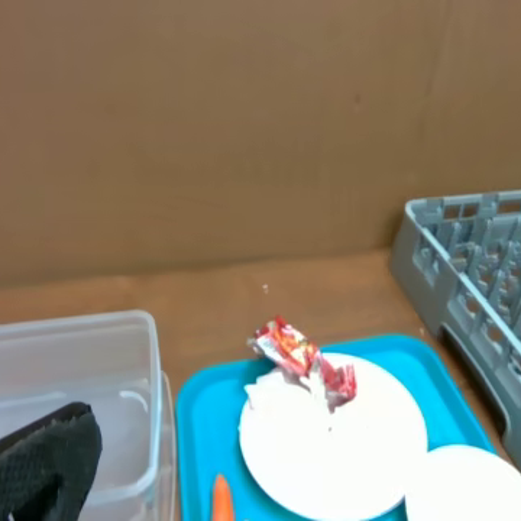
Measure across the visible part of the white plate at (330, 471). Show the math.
True size ≈ 18.4 cm
Opposite edges: (240, 436), (426, 436)
Size in the image = 426 - 240 = 186 px
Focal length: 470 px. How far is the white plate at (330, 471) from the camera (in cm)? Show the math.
Depth = focal length · true size / size in the image = 470 · 18.4 / 186 = 46.5 cm
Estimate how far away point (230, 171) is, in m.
0.62
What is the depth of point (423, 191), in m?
0.72
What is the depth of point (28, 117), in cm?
51.7
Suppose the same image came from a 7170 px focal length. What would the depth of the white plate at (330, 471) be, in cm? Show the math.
Depth = focal length · true size / size in the image = 7170 · 18.4 / 186 = 709.3 cm
